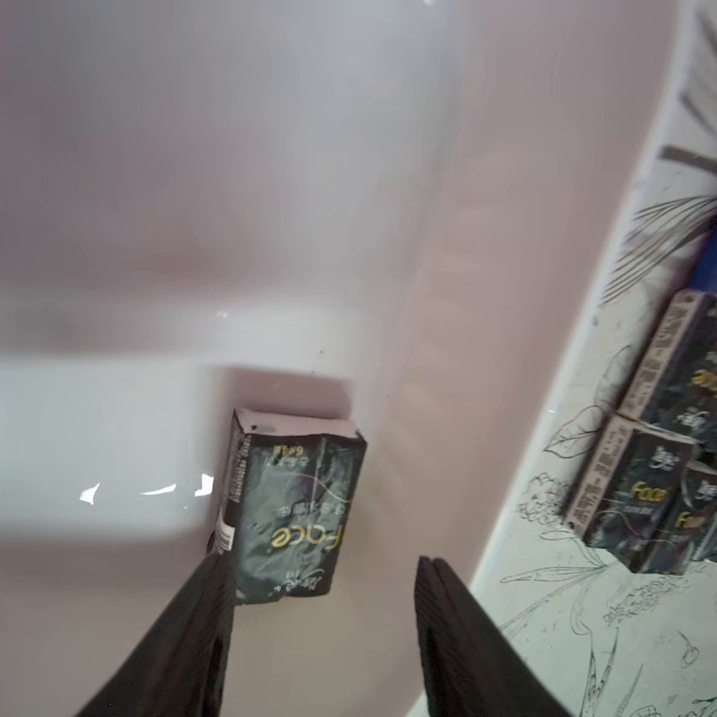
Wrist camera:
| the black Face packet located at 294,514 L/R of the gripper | left |
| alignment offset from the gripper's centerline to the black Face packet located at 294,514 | 1.2 cm left / 2.1 cm down |
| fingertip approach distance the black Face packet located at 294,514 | 3.8 cm |
